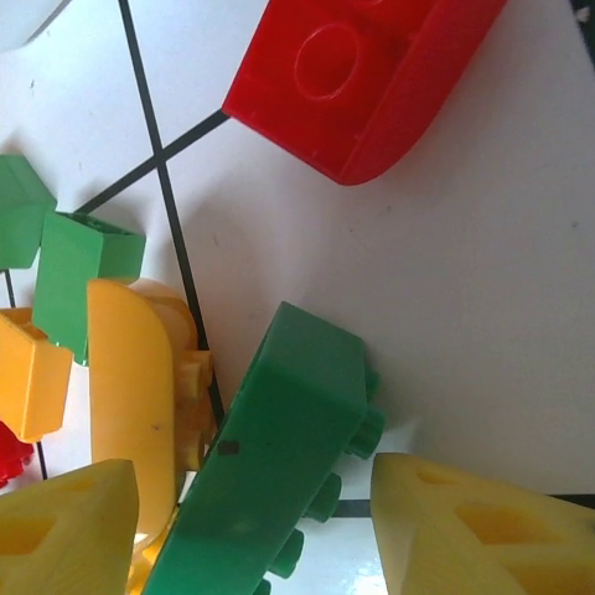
### Turning the picture a quarter turn counterclockwise, is the long green lego seen at (x=300, y=412) then below or above the yellow lego seen at (x=27, y=371)?
above

### Which side of the image centre is crowded by the yellow lego seen at (x=27, y=371), left or right?
left

